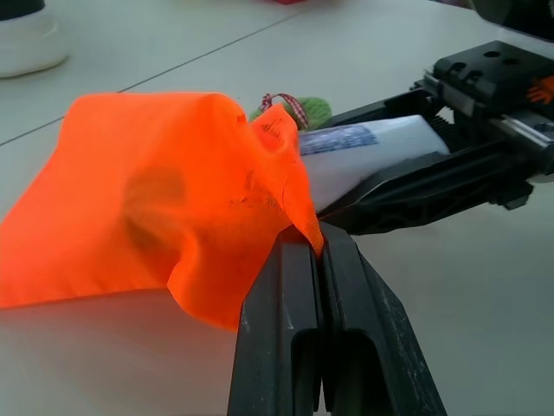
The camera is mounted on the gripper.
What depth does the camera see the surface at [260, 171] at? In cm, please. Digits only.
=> 9.3
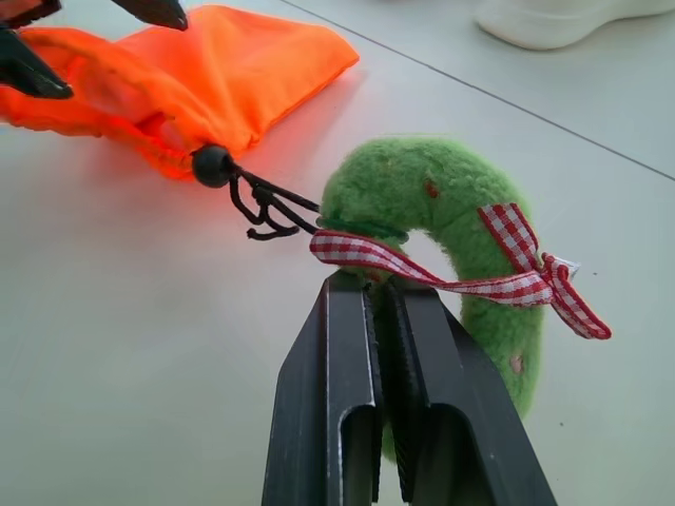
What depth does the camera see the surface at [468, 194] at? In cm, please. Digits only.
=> 8.6
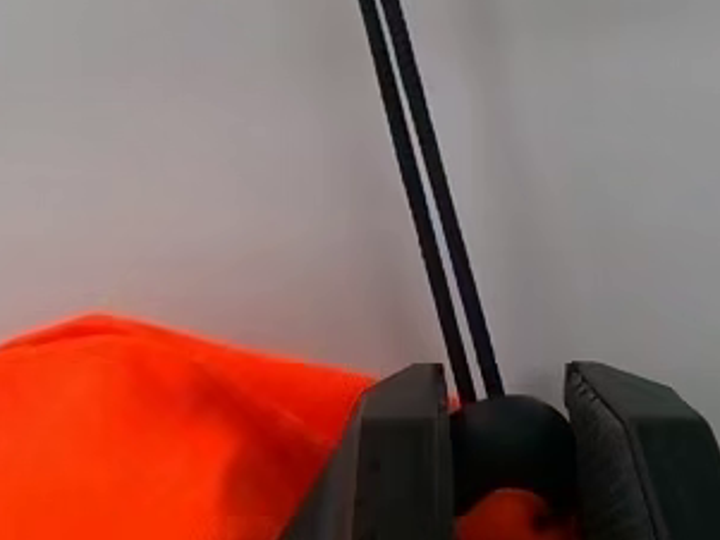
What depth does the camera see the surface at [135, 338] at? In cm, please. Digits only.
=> 10.4
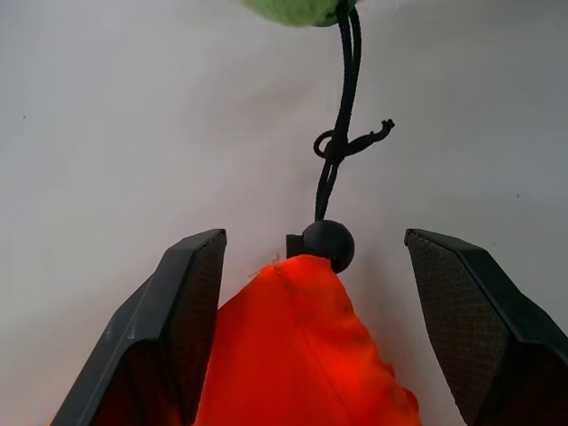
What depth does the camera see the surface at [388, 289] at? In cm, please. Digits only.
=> 10.5
